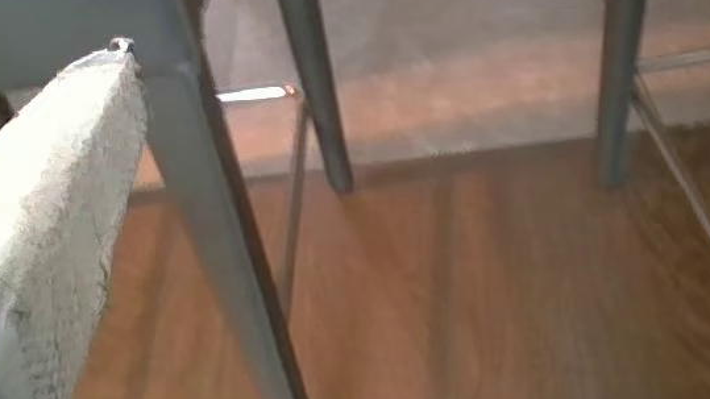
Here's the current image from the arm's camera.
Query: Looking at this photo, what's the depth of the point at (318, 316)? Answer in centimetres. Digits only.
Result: 101.7
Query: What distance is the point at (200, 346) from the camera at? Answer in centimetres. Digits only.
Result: 100.9
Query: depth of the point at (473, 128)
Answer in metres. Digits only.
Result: 1.192
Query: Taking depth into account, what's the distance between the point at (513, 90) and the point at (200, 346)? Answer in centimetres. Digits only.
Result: 56.7
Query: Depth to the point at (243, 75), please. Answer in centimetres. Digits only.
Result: 135.5
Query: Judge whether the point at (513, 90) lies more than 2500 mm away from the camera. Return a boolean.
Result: False
